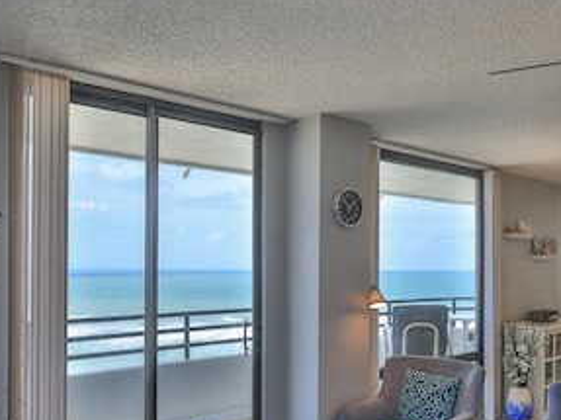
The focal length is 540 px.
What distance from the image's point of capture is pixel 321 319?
360cm

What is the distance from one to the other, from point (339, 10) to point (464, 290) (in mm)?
3901

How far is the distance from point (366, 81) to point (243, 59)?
71cm

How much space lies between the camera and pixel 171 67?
295 cm

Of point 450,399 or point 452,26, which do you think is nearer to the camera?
point 452,26

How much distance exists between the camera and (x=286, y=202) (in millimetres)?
3925

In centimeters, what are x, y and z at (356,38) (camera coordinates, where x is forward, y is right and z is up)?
(250, 35, 76)

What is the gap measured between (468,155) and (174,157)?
2754mm

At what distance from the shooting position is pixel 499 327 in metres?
5.36

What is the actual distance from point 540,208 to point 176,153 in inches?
174

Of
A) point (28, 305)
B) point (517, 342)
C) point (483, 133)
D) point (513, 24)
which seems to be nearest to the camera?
point (513, 24)

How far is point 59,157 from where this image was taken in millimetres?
2945

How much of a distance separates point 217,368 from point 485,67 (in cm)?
253

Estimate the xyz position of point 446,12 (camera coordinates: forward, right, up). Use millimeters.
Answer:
(2226, 671, 782)

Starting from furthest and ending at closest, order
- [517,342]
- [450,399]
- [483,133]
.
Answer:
[517,342], [483,133], [450,399]

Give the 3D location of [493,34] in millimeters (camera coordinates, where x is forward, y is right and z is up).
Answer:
(2401, 935, 759)

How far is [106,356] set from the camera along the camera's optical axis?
3.25 m

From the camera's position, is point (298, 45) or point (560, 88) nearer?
point (298, 45)

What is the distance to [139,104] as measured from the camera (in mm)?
3411

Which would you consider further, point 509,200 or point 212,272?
point 509,200

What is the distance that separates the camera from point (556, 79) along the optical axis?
2946 mm

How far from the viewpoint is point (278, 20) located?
235 centimetres

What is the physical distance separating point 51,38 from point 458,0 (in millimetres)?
1775
